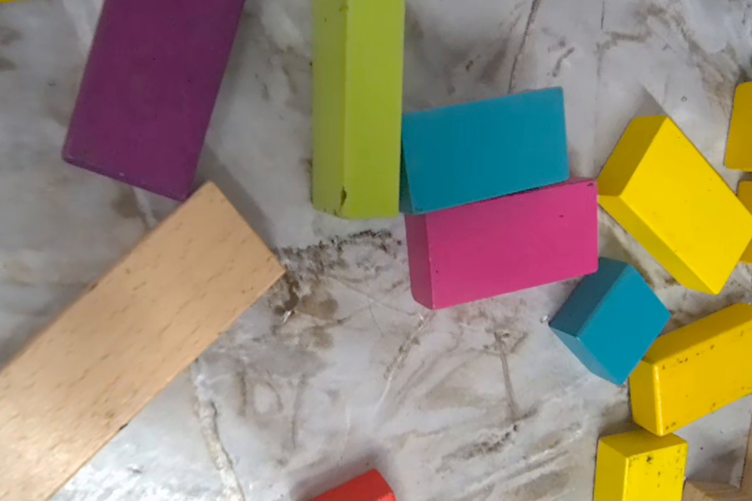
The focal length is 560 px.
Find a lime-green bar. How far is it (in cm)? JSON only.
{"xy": [358, 77], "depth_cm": 13.0}
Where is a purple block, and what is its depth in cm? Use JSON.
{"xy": [163, 42], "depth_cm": 12.9}
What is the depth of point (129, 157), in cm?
13.0
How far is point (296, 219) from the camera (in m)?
0.161
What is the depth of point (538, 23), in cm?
17.6
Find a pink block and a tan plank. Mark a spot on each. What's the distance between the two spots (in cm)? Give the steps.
Pink block: at (502, 245), depth ≈ 16.8 cm
Tan plank: at (99, 358), depth ≈ 13.5 cm
Offset in the image plane ≈ 10.9 cm
Depth offset = 16.8 - 13.5 = 3.3 cm
Distance = √(offset in the image plane² + depth offset²) = √(10.9² + 3.3²) = 11.4 cm
